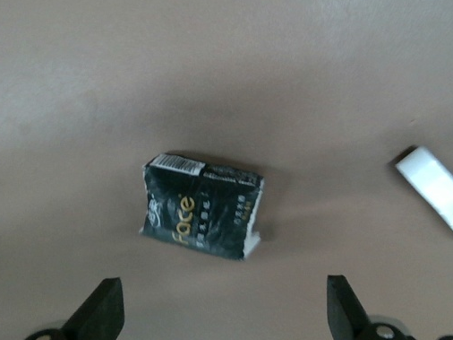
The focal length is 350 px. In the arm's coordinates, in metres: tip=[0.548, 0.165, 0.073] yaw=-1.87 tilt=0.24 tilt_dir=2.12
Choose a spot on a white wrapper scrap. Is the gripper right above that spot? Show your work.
White wrapper scrap: pixel (448, 195)
Going straight down, the gripper lands at: (242, 232)
Error right in the image ≈ 0.118 m
Error up in the image ≈ 0.025 m
Image right, in the arm's axes = (cos(yaw), sin(yaw)) = (cos(-1.87), sin(-1.87)) = (-0.295, -0.956)
Image up, in the arm's axes = (-sin(yaw), cos(yaw)) = (0.956, -0.295)
Move = error right × image right + error up × image up = 0.118 × (-0.295, -0.956) + 0.025 × (0.956, -0.295) = (-0.011, -0.120) m
New position = tip + move = (0.548, 0.165) + (-0.011, -0.120) = (0.537, 0.045) m
Length of the move = √((-0.011)² + (-0.120)²) = 0.121 m
Lined up (within 0.02 m)? 0.121 ≥ 0.02, so no
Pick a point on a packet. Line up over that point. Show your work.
Packet: pixel (202, 206)
Going straight down, the gripper lands at: (242, 232)
Error right in the image ≈ -0.025 m
Error up in the image ≈ 0.015 m
Image right, in the arm's axes = (cos(yaw), sin(yaw)) = (cos(-1.87), sin(-1.87)) = (-0.295, -0.956)
Image up, in the arm's axes = (-sin(yaw), cos(yaw)) = (0.956, -0.295)
Move = error right × image right + error up × image up = -0.025 × (-0.295, -0.956) + 0.015 × (0.956, -0.295) = (0.022, 0.019) m
New position = tip + move = (0.548, 0.165) + (0.022, 0.019) = (0.570, 0.184) m
Length of the move = √(0.022² + 0.019²) = 0.029 m
Lined up before the move (within 0.02 m)? 0.029 ≥ 0.02, so no
